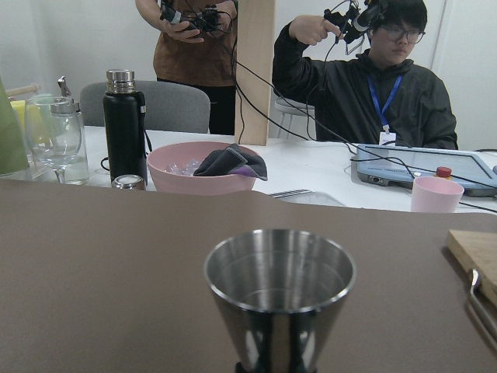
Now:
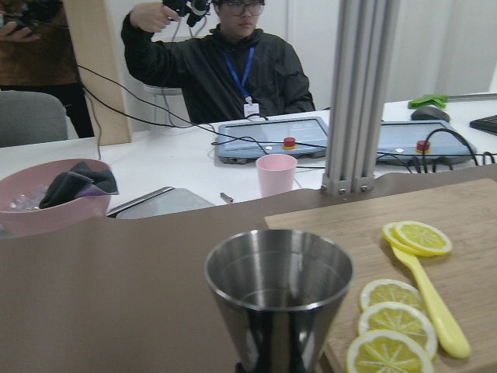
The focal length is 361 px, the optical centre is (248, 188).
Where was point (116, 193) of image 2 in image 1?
[266, 178]
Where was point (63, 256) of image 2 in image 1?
[221, 219]
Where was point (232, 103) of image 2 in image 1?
[368, 129]
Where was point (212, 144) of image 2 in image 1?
[351, 159]
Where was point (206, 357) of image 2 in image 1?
[397, 361]
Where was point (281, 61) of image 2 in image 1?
[429, 94]
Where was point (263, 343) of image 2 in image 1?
on the gripper
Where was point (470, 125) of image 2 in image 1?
out of view
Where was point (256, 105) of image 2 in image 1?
[393, 135]
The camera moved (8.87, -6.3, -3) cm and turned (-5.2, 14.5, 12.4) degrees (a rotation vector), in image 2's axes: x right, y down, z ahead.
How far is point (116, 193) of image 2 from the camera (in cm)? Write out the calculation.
In image 1: (266, 178)
Lens distortion: small
Without the rotation = (266, 178) rotated by (5.2, -14.5, -12.4) degrees = (168, 151)
Disparity in x = 168 - 116 = 52 px
Pixels from centre = 168 - 248 = -80 px
Depth = (focal length × move right - pixels from centre × move ahead) / disparity = (361 × 8.87 - (-80) × (-3)) / 52 = (3202.07 - 240) / 52 = 2962.07 / 52 = 57.0 cm
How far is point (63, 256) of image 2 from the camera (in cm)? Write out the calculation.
In image 1: (221, 219)
Lens distortion: small
Without the rotation = (221, 219) rotated by (5.2, -14.5, -12.4) degrees = (131, 202)
Disparity in x = 131 - 63 = 68 px
Pixels from centre = 131 - 248 = -117 px
Depth = (focal length × move right - pixels from centre × move ahead) / disparity = (361 × 8.87 - (-117) × (-3)) / 68 = (3202.07 - 351) / 68 = 2851.07 / 68 = 41.9 cm
